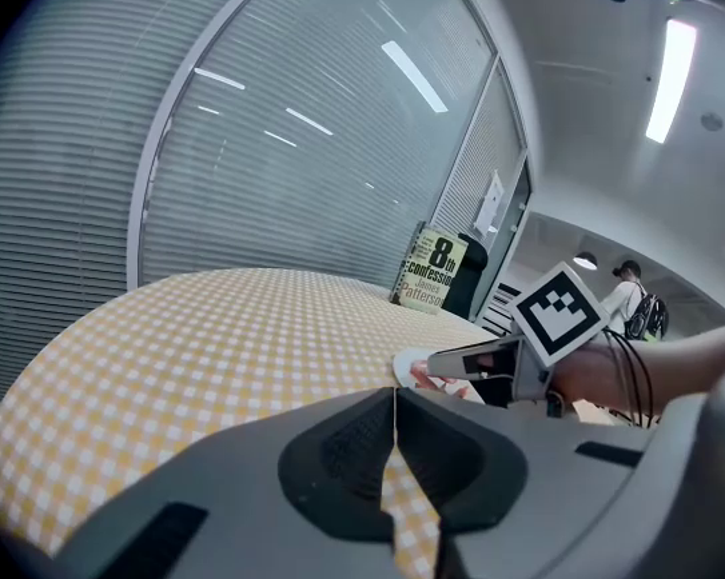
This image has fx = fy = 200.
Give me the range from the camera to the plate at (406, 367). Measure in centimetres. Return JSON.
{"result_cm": 27.7}

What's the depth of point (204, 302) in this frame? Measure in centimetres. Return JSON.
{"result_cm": 26.7}

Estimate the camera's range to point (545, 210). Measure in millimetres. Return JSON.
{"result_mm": 1961}

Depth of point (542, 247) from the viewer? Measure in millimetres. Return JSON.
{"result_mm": 2677}

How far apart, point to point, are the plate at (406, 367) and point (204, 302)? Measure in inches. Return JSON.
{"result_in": 12.4}

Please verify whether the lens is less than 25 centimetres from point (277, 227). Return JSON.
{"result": false}

